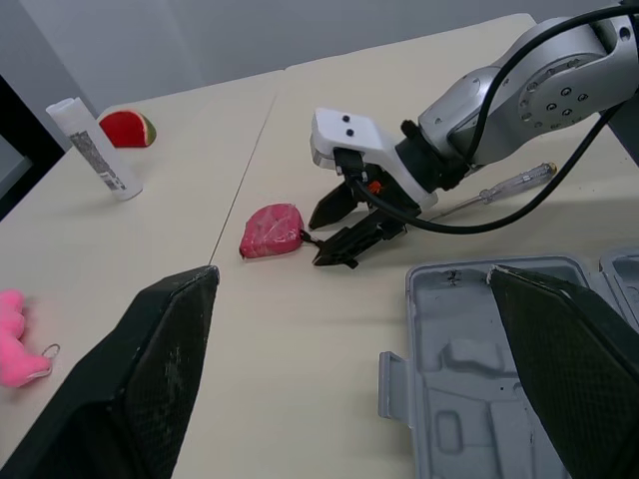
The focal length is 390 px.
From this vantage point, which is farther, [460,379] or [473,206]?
[473,206]

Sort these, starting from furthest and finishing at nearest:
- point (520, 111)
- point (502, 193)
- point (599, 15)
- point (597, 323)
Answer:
point (502, 193) > point (520, 111) > point (599, 15) > point (597, 323)

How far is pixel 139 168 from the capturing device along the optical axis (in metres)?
0.597

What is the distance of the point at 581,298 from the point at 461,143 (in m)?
0.218

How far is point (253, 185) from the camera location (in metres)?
0.478

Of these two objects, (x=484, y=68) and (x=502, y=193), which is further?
(x=502, y=193)

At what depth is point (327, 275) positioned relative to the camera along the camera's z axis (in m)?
0.342

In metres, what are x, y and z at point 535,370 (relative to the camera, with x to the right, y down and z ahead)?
(0.045, 0.028, 0.082)

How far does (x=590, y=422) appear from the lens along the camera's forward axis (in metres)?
0.066

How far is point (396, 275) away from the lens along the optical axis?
321 mm

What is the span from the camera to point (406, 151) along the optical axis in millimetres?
287

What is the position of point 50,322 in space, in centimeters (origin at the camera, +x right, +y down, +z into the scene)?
(-28.1, 8.5, 40.0)

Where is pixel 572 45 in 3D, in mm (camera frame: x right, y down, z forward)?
(142, -111, 221)

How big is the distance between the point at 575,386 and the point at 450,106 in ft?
0.787

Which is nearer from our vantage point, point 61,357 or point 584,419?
point 584,419

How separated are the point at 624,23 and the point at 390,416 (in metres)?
0.252

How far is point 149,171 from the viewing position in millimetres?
583

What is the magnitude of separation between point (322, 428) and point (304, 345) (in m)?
0.064

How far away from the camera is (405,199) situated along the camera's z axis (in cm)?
29.8

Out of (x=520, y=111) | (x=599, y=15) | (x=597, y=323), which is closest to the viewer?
(x=597, y=323)

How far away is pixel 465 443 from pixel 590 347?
18.1 cm

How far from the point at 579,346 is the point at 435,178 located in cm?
23.5

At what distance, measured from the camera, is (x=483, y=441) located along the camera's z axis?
0.214 meters
